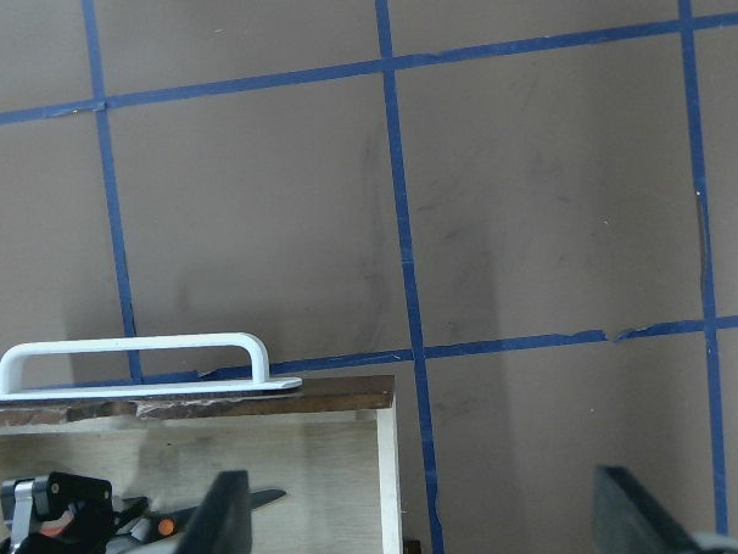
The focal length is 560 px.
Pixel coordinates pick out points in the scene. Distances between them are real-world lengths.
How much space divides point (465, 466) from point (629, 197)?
261mm

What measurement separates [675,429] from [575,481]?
0.306 feet

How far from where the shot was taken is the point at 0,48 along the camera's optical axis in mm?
480

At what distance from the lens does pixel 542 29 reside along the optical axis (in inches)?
17.55

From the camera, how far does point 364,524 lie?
0.363 m

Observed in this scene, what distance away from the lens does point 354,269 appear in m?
0.473

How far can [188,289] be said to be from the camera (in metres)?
0.485

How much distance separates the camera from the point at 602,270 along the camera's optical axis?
0.458 metres

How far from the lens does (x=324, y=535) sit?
0.365 m

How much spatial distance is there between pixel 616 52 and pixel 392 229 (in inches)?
8.97

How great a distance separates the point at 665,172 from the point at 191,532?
0.452m

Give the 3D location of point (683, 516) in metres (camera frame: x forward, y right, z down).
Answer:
(0.469, 0.265, 0.202)

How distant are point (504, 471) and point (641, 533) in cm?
38.0

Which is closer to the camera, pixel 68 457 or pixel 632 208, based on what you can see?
pixel 68 457

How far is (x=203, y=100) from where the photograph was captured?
471 millimetres

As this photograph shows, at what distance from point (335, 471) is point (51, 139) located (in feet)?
1.206

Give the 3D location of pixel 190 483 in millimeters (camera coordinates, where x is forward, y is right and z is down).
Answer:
(376, -118, 137)

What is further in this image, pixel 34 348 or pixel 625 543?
pixel 34 348

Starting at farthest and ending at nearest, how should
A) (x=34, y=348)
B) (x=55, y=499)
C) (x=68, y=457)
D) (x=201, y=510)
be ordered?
(x=68, y=457)
(x=34, y=348)
(x=55, y=499)
(x=201, y=510)

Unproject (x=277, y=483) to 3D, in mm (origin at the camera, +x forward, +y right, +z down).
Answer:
(369, -60, 135)

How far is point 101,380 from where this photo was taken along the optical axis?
19.59 inches

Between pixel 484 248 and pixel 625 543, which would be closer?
pixel 625 543

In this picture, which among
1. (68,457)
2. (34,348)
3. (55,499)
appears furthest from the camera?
(68,457)
